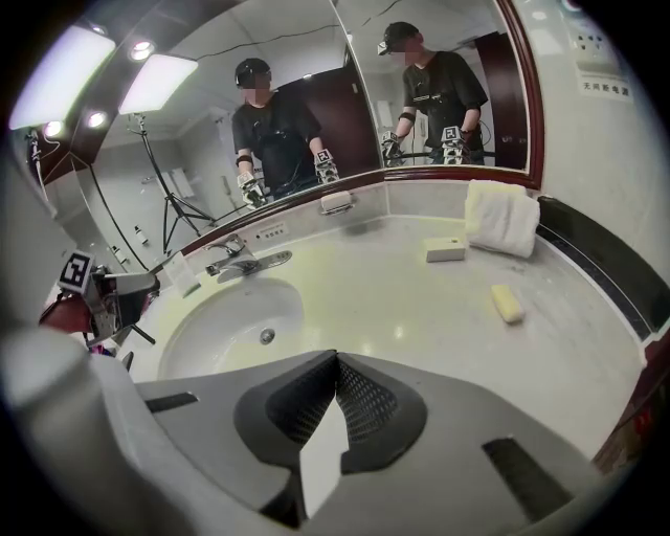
As for pixel (281, 249) and pixel (211, 173), the farther away is pixel (211, 173).
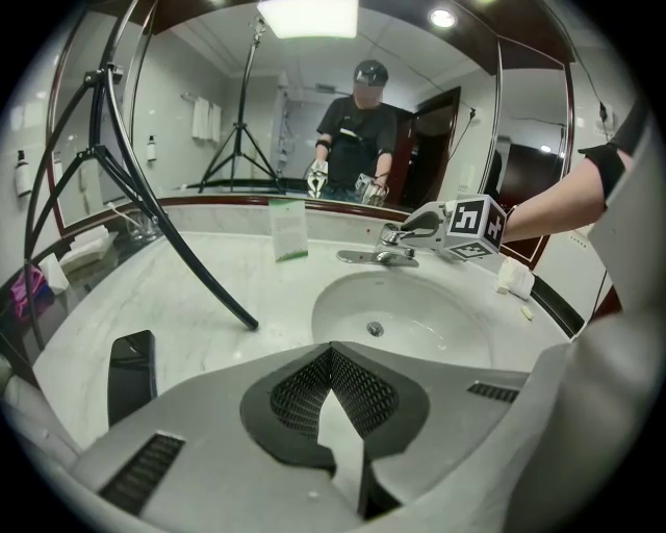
As for pixel (303, 333) and pixel (215, 145), the farther away is pixel (215, 145).
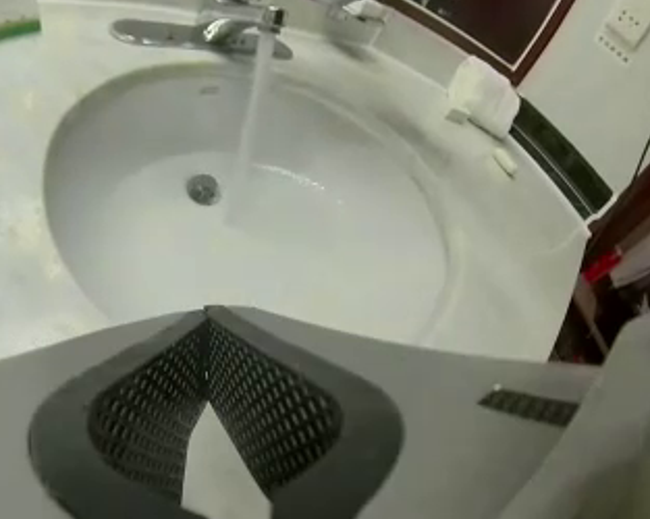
As for pixel (82, 154) and pixel (175, 233), the farther away is pixel (175, 233).
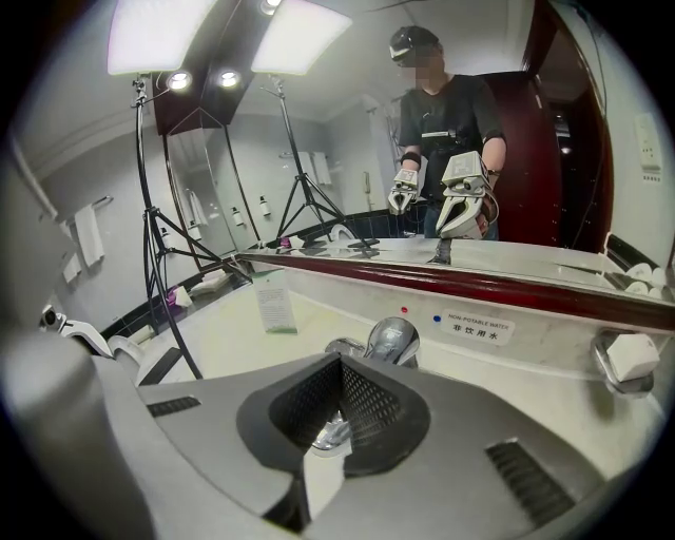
As for pixel (267, 239) and pixel (422, 229), the farther away is pixel (422, 229).
